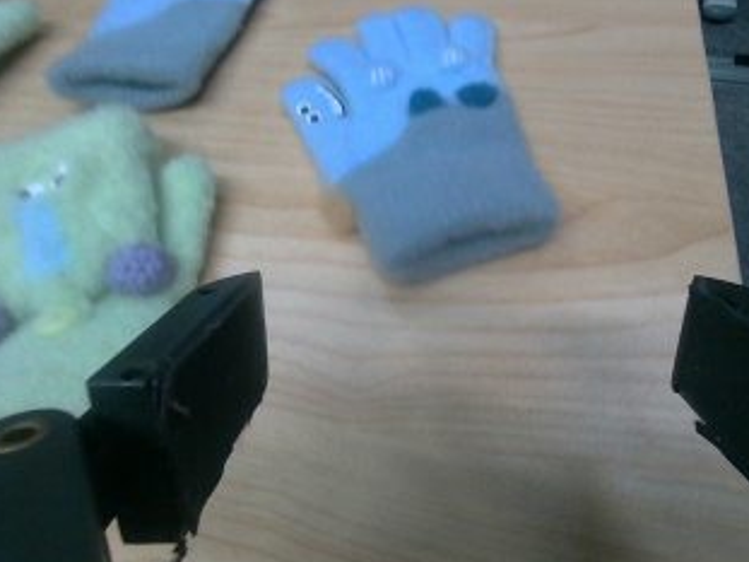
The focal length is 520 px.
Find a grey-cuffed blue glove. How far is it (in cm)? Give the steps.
Pixel: (427, 136)
Endpoints: (321, 177), (514, 108)
Size in pixels = sqrt((514 - 321)^2 + (177 - 108)^2) = 205 px
True size ≈ 6.9 cm
Distance from the camera = focal length * true size / size in pixels = 520 * 6.9 / 205 = 17.5 cm
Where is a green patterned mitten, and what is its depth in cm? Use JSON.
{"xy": [46, 281], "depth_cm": 13.9}
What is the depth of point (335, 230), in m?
0.165
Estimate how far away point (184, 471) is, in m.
0.067
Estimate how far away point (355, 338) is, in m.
0.145
